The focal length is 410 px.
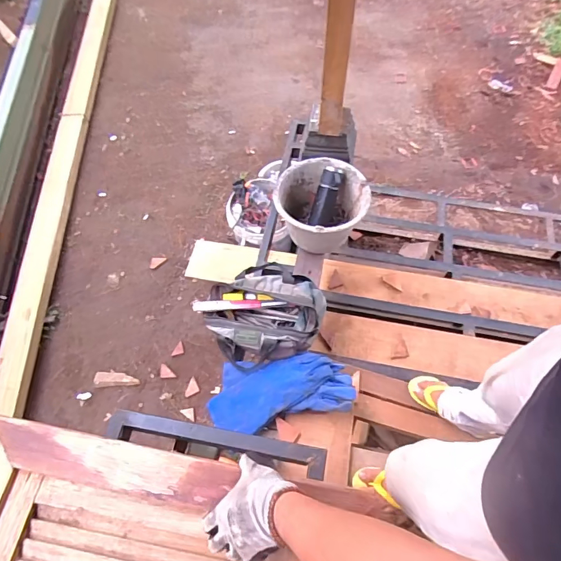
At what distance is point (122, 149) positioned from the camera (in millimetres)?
2330

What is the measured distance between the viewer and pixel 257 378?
1.128 metres

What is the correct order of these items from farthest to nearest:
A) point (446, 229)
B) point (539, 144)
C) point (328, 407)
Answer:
point (539, 144) → point (446, 229) → point (328, 407)

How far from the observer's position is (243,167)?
230.7 cm

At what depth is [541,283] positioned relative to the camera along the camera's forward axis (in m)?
1.766

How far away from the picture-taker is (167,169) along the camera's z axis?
2.277 m

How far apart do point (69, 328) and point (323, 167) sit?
1408mm

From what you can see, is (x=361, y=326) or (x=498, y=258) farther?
(x=498, y=258)

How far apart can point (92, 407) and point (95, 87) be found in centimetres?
188.1

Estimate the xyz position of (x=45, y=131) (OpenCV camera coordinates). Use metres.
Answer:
(-1.323, -0.840, 2.315)

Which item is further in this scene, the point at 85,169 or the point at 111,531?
the point at 85,169

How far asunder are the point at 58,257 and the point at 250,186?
1050mm

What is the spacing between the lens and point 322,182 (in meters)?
1.237

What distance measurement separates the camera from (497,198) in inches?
88.71

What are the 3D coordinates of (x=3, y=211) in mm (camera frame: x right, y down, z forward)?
(-1322, -330, 1955)

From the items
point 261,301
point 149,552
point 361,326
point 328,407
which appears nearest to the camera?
point 149,552

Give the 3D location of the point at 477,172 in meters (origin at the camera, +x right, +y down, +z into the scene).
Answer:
(1.110, -0.608, 2.334)

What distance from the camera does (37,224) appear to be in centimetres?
218.9

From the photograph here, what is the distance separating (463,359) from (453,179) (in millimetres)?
1262

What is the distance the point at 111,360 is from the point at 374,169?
5.519ft

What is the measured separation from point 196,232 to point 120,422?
1514mm

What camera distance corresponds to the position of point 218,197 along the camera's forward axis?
2.237 m

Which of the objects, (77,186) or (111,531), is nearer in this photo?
(111,531)
